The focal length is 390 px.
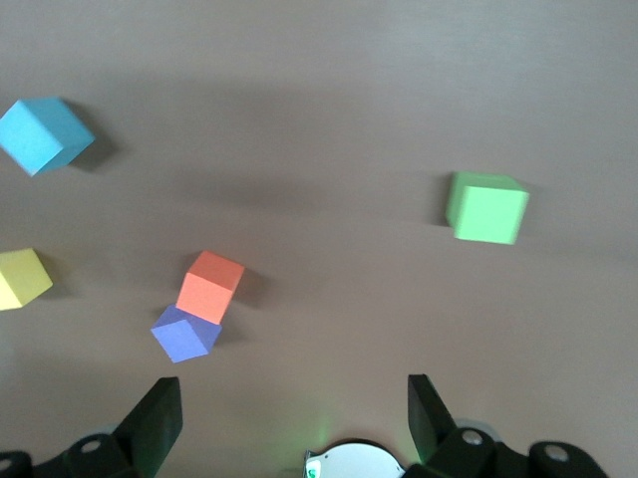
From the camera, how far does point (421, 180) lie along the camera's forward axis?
0.458 metres

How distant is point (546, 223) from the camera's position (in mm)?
465

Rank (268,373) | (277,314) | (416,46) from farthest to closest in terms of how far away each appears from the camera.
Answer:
(268,373)
(277,314)
(416,46)

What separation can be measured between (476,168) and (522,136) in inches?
2.30

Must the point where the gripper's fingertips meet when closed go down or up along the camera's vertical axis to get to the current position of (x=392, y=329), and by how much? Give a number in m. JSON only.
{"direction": "down", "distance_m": 0.067}

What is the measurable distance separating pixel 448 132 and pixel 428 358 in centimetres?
32.4

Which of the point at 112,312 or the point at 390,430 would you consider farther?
the point at 390,430

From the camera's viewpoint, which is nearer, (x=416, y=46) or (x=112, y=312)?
(x=416, y=46)

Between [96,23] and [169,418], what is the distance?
458 mm

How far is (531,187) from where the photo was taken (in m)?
0.448

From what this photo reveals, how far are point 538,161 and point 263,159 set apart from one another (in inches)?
12.55

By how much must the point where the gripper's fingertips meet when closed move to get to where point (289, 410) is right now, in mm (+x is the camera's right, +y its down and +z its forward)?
(-42, 225, 477)

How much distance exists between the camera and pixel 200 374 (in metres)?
0.627

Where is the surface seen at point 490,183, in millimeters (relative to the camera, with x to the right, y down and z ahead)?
(184, -62, 417)

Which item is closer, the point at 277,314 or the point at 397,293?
the point at 397,293

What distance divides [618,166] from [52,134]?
630 millimetres

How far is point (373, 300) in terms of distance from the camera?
0.535m

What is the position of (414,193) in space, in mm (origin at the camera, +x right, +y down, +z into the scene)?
(112, -57, 466)

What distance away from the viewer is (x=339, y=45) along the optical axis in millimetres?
407

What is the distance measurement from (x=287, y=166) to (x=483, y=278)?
29.1cm

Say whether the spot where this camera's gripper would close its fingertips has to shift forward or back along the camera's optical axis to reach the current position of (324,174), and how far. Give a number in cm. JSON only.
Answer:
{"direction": "forward", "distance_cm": 30.4}

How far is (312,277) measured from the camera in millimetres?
529

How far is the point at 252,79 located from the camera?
16.90 inches

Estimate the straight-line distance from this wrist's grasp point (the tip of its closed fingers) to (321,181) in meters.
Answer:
0.335

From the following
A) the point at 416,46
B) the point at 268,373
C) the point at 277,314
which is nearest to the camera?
the point at 416,46

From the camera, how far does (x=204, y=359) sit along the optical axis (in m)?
0.613

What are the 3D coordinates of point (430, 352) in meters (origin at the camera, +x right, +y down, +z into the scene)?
(0.159, 0.163, 0.562)
